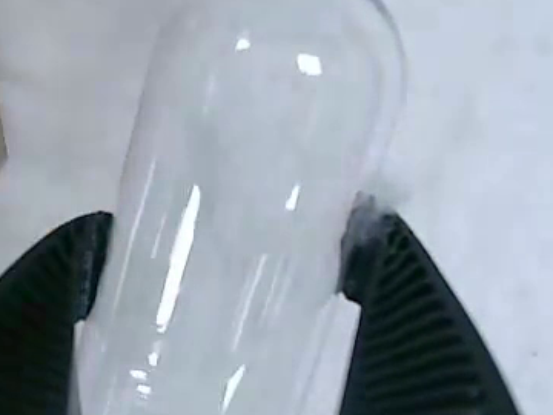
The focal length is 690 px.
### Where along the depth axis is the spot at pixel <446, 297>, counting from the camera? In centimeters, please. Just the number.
10.9

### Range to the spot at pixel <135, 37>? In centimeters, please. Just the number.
18.5

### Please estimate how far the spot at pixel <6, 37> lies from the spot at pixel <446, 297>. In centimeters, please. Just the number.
13.8

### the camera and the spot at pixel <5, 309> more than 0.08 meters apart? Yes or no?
yes

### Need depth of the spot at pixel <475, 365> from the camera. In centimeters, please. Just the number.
9.6

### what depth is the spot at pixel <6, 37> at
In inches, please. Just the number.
7.2

